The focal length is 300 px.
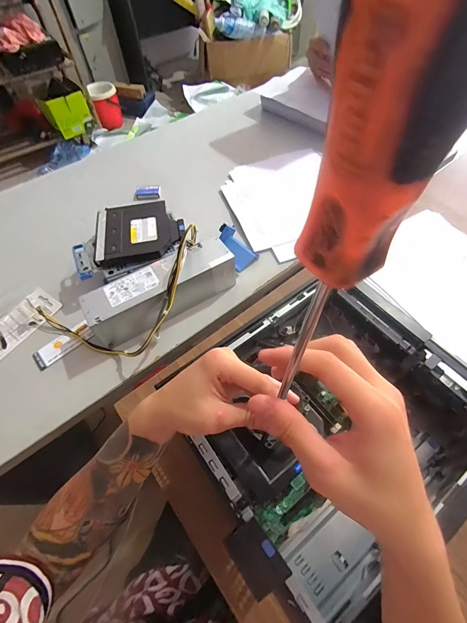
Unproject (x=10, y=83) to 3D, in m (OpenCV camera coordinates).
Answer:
(-1.458, -1.488, 1.962)

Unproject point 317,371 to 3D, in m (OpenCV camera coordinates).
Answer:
(0.053, 0.038, 0.190)

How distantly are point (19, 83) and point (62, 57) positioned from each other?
0.337 meters

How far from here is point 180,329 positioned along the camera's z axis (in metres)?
0.491

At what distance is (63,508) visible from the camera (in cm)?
29.9

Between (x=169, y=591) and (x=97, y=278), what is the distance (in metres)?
0.469

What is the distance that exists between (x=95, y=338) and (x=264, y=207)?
16.35 inches

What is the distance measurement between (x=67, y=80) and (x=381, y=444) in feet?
9.248

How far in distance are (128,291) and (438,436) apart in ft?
1.536

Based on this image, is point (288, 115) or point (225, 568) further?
point (288, 115)

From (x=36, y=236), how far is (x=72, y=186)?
17.8 cm

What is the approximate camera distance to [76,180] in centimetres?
82.3

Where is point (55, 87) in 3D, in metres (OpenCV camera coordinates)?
(-1.228, -1.547, 2.079)

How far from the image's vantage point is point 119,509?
307mm

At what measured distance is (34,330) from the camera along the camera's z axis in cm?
50.1

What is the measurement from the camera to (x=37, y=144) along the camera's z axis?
199.9cm

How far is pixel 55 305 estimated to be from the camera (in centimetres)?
52.8

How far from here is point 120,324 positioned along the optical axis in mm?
484

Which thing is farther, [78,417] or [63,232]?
[63,232]

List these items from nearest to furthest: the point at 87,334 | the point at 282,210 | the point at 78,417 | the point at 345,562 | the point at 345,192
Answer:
the point at 345,192, the point at 345,562, the point at 78,417, the point at 87,334, the point at 282,210

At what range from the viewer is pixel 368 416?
17.2 cm

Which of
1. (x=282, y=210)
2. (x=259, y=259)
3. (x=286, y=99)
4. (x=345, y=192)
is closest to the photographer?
(x=345, y=192)

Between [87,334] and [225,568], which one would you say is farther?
[87,334]
